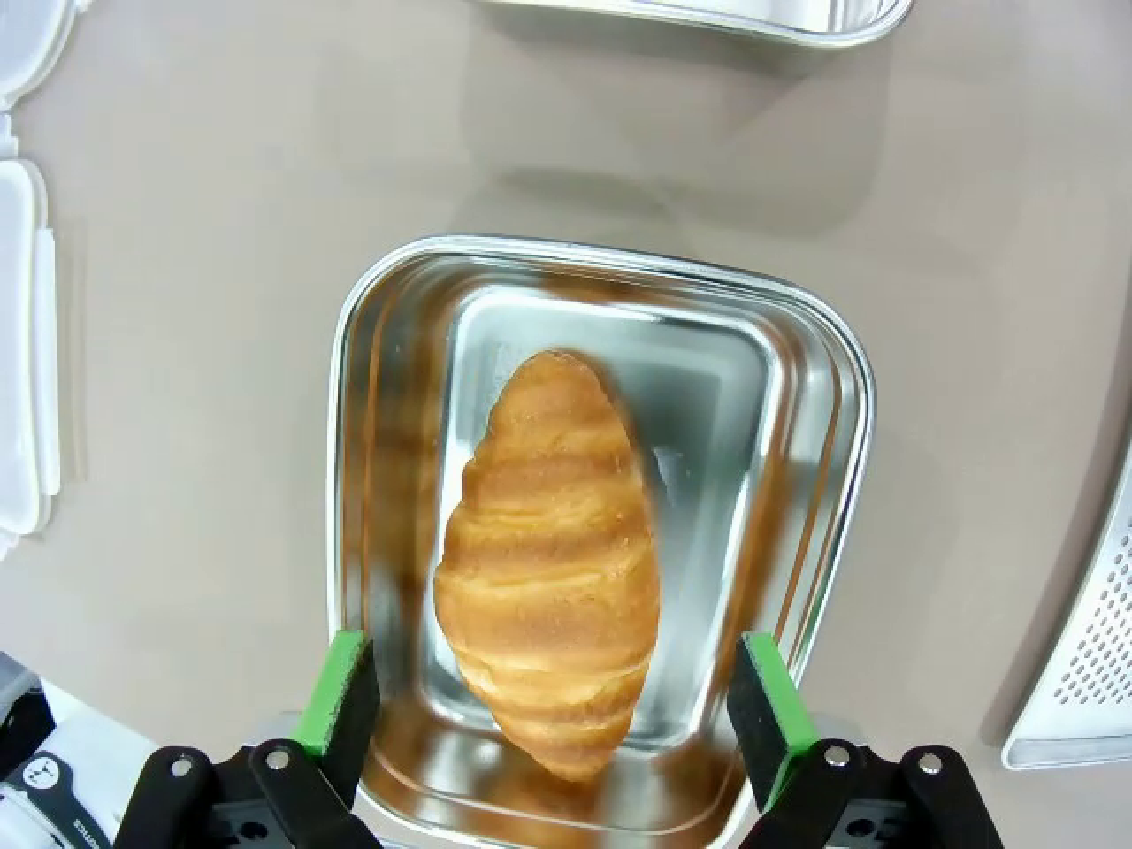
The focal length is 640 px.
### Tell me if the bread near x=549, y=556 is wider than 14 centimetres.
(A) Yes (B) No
(B) No

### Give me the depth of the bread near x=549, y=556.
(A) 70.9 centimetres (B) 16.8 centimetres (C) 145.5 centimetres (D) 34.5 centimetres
(B) 16.8 centimetres

